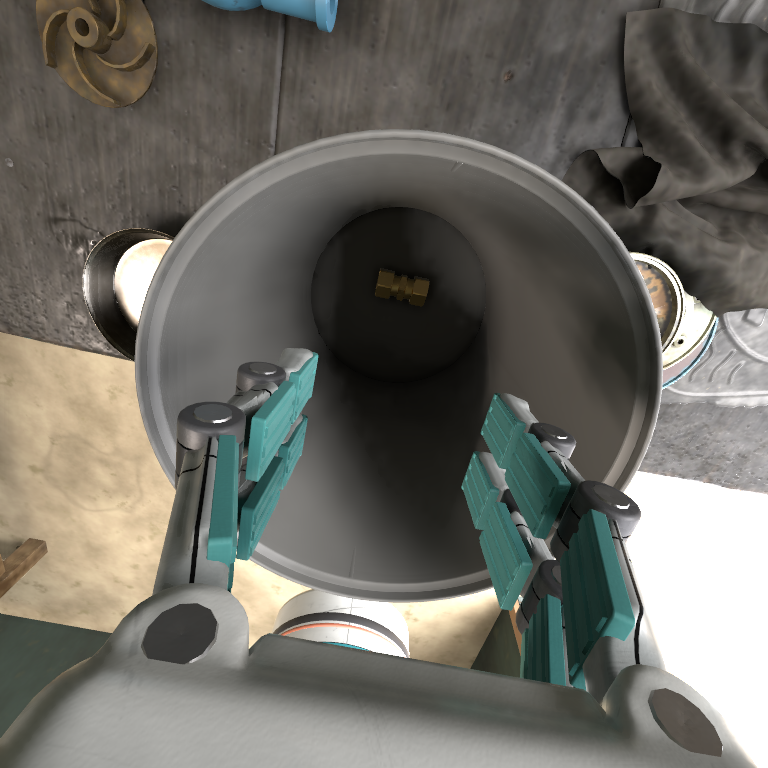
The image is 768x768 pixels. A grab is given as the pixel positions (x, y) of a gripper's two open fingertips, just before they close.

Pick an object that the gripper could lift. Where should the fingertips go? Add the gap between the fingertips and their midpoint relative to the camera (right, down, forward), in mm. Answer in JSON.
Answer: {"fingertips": [[363, 278], [440, 292]], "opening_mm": 83, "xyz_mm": [19, -105, 408]}

